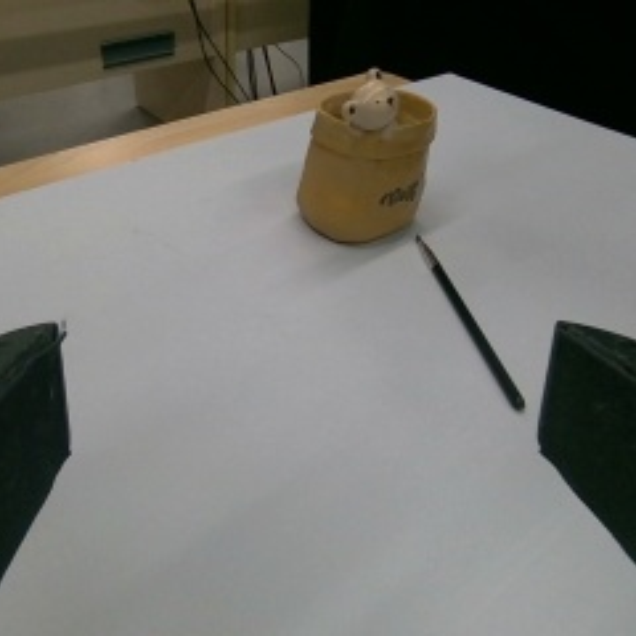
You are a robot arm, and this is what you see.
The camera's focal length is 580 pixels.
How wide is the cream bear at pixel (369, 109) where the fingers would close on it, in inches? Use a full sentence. Edge to edge, the cream bear at pixel (369, 109) spans 1.1 inches.
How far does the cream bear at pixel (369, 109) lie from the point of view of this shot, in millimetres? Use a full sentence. The cream bear at pixel (369, 109) is at a depth of 316 millimetres.
